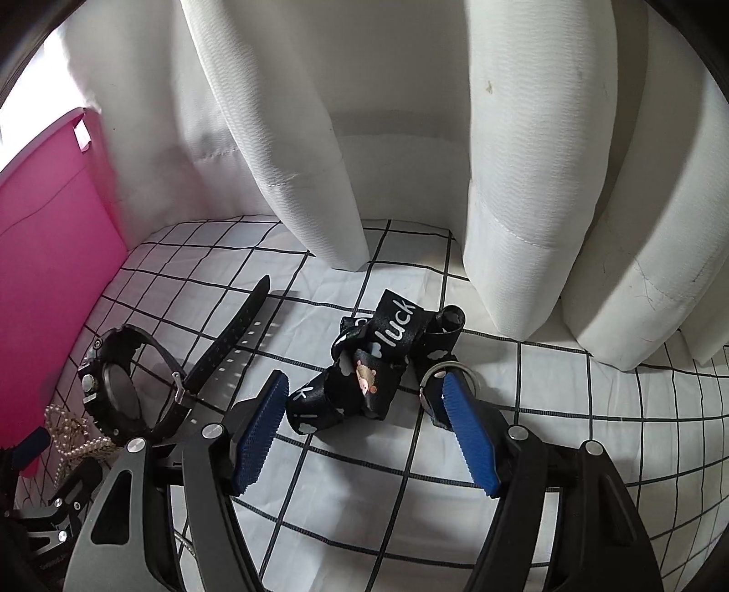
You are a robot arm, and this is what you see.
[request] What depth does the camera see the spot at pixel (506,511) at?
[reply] approximately 1.7 in
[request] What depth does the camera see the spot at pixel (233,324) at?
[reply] approximately 5.5 in
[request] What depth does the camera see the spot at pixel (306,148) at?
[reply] approximately 4.4 in
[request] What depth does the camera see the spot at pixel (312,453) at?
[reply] approximately 4.5 in
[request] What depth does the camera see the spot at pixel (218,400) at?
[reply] approximately 5.2 in
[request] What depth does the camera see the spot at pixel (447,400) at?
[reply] approximately 4.2 in
